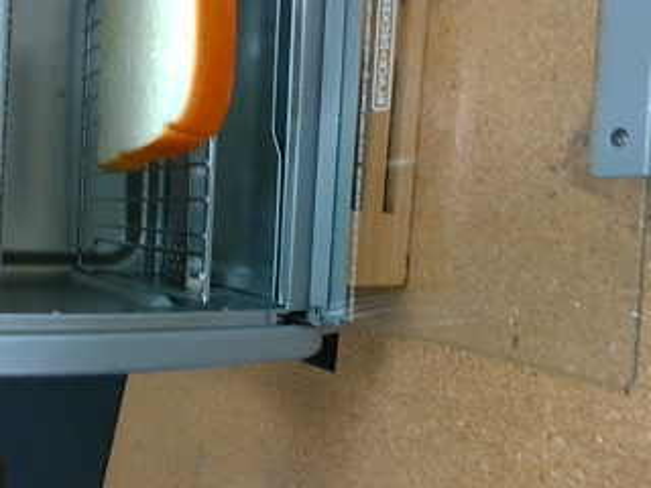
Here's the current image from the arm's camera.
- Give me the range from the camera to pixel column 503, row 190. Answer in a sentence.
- I'd say 332mm.
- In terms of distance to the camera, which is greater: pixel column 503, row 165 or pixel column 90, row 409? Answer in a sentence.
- Pixel column 90, row 409 is deeper.
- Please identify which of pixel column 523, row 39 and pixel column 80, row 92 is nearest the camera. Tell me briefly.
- Pixel column 523, row 39, I think.
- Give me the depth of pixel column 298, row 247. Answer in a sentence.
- The camera is 339mm from pixel column 298, row 247.
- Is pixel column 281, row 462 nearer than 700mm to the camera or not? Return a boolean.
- True
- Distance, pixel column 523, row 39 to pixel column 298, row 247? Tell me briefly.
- Roughly 161mm in a straight line.
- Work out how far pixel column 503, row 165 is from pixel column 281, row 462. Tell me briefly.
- roughly 295mm
